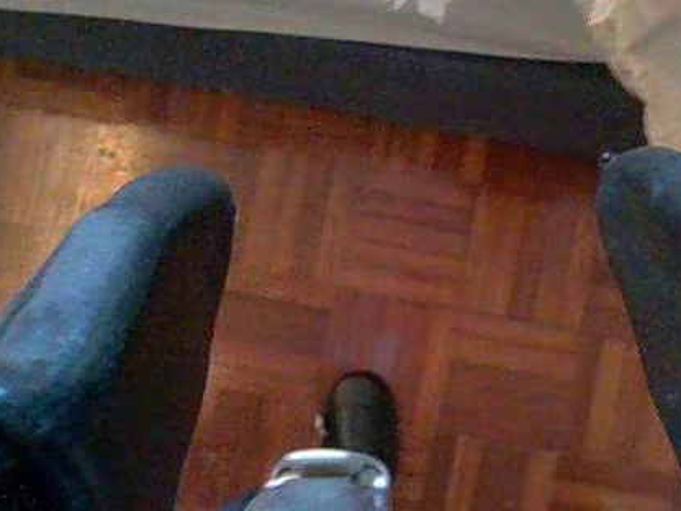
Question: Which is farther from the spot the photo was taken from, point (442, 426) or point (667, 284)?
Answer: Point (442, 426)

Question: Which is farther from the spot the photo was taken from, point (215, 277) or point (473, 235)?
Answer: Point (473, 235)

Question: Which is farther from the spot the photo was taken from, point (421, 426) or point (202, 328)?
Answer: Point (421, 426)

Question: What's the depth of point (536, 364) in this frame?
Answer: Roughly 67.2cm

